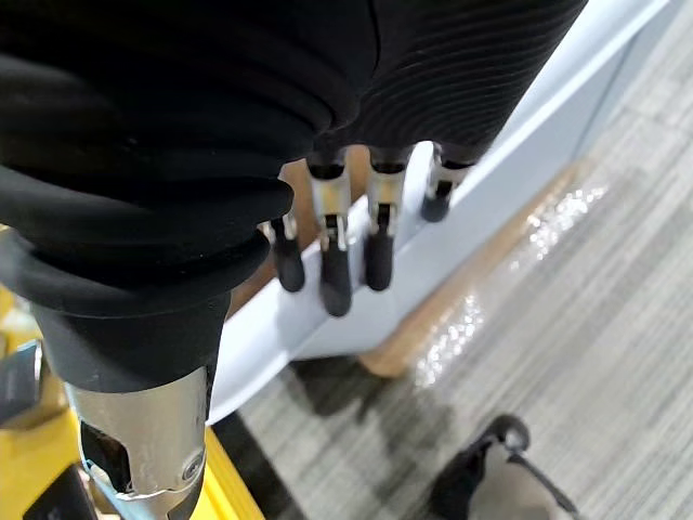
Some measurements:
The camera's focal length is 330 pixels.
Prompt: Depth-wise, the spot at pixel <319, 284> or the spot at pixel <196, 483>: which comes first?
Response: spot at pixel <196, 483>

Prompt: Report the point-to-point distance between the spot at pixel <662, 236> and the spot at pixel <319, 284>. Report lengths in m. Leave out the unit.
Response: 0.616

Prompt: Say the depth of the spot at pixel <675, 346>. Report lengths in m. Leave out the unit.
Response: 0.472

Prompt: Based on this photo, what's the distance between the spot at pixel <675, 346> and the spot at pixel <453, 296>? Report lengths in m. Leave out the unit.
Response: 0.319

